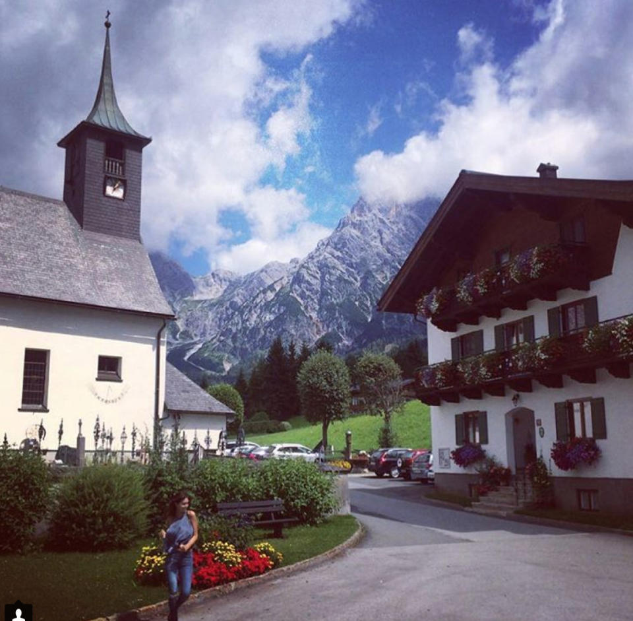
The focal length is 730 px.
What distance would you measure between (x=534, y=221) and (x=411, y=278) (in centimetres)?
732

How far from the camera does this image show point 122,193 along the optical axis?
3391 cm

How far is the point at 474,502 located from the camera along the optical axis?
25.8m

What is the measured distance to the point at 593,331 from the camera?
2111cm

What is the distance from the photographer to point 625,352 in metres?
19.8

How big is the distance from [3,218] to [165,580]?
22066 millimetres

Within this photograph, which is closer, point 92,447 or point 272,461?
point 272,461

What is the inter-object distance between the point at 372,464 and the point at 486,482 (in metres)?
19.8

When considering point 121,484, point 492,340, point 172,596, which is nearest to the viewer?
point 172,596

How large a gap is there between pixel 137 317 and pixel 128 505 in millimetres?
15796

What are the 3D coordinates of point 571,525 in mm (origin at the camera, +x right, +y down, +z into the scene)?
(7296, 6154, 20891)

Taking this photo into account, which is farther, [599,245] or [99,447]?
[99,447]

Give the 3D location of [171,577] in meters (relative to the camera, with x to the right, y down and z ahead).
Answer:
(-1.92, 3.53, 9.68)

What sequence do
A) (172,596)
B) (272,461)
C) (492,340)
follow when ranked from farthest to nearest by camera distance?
(492,340)
(272,461)
(172,596)

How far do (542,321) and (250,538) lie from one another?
14642 mm

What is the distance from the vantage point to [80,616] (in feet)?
32.6

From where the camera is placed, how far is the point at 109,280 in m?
30.7

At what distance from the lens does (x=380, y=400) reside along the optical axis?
64.5 m

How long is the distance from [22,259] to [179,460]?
14.3m

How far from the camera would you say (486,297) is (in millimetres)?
26578

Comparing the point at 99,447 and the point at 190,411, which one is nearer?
the point at 99,447

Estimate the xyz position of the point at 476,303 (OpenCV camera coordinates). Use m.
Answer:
(5.93, -0.27, 27.08)

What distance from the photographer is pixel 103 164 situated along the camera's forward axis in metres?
33.3
